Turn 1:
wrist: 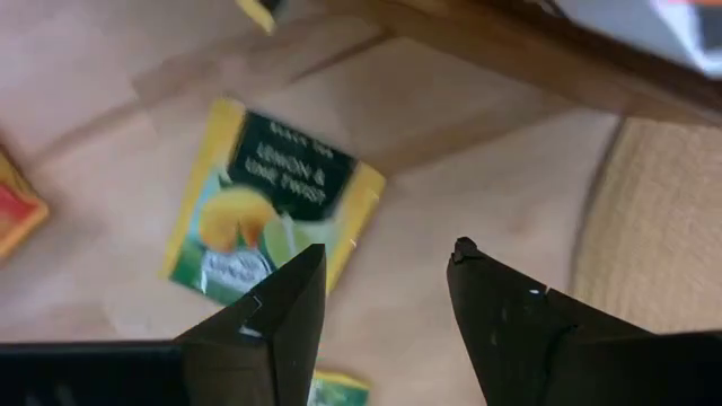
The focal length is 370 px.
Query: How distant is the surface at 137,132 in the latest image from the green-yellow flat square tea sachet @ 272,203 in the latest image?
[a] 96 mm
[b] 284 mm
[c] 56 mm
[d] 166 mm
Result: c
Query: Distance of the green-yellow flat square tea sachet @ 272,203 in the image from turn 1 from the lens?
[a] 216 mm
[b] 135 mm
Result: b
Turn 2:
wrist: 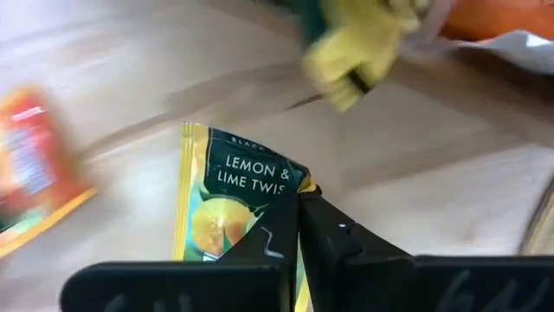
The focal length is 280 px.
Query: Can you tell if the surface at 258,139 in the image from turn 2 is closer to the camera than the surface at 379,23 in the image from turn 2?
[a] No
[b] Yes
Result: a
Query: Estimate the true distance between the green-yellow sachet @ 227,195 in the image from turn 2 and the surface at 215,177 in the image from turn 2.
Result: 9 mm
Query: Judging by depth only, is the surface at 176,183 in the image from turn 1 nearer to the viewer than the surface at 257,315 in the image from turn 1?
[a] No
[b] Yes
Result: a
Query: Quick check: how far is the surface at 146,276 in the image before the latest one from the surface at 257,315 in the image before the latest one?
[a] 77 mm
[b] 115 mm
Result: b
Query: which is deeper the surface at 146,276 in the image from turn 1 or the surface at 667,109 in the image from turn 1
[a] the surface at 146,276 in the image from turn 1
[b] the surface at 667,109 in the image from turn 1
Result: a
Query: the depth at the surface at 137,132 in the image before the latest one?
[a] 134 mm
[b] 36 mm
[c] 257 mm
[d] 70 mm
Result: a
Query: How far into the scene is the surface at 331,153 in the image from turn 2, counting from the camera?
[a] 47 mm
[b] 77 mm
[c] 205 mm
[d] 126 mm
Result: d
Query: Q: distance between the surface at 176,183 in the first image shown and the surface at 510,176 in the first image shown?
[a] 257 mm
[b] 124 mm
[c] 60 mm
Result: b
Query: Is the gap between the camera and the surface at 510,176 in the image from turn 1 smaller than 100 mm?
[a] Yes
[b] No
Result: b
